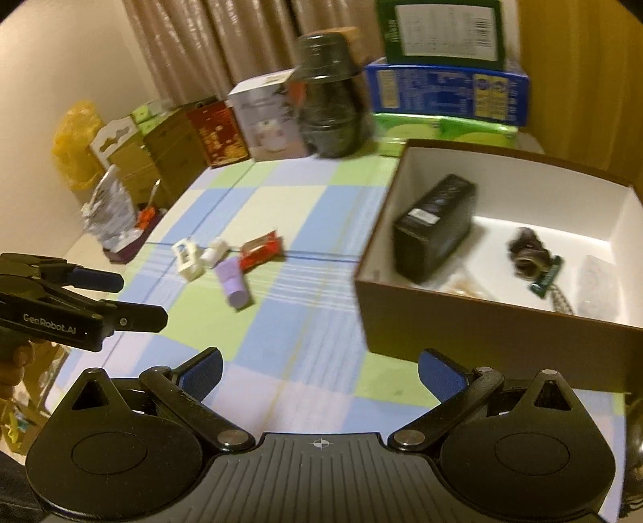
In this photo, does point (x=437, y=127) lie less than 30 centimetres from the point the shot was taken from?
no
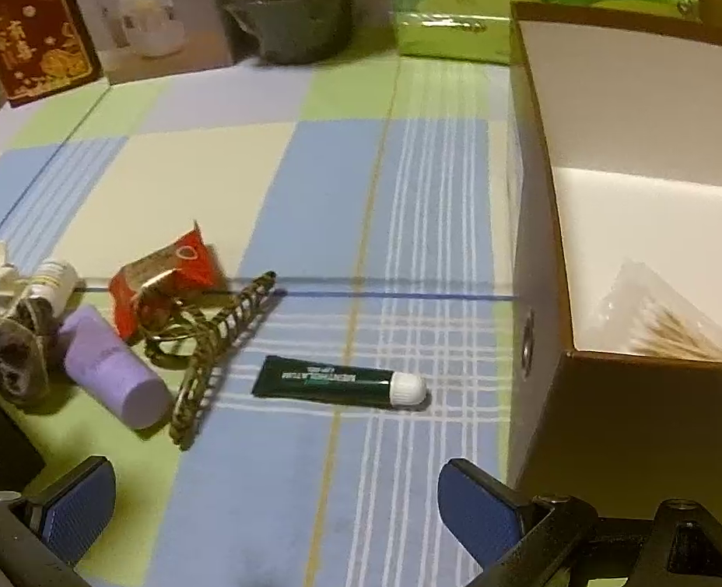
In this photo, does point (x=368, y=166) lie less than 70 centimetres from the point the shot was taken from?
yes
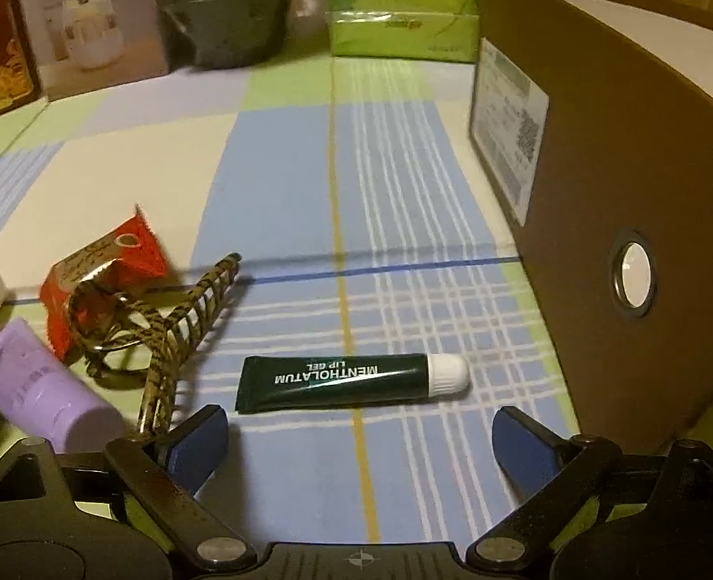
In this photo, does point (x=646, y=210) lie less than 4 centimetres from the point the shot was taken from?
no
